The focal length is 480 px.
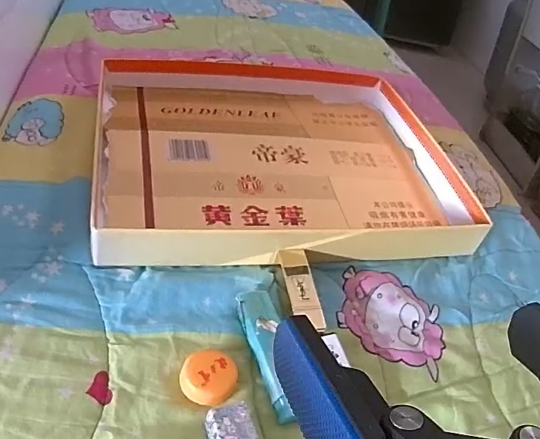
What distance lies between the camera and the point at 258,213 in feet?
1.14

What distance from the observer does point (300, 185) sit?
380mm

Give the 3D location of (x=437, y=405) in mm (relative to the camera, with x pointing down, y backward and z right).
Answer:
(111, -265, 109)

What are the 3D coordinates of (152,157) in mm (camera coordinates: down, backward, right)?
(-48, -360, -91)

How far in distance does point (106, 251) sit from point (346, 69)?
42.8cm

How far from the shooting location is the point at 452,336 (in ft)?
1.01

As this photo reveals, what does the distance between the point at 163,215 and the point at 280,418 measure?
0.16 m

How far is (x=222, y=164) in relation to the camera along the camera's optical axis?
37.3 centimetres

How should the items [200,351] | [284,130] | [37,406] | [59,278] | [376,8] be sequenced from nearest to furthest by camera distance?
[37,406] → [200,351] → [59,278] → [284,130] → [376,8]

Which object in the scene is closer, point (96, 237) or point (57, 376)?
point (57, 376)

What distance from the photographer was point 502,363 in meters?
0.30

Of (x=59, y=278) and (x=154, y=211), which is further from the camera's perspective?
(x=154, y=211)

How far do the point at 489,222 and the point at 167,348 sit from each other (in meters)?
0.26

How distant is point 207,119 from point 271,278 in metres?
0.18

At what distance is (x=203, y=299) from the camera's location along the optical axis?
281 millimetres

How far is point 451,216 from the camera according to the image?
1.307 ft

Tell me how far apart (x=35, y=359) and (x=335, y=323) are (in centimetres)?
17.9

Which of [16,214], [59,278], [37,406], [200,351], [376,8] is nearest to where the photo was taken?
[37,406]

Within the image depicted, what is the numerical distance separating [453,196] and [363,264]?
4.90 inches

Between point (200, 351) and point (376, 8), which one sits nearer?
point (200, 351)

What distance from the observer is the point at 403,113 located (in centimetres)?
46.8

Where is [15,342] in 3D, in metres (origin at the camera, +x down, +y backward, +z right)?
(0.070, -0.227, -0.135)

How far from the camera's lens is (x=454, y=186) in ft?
1.31
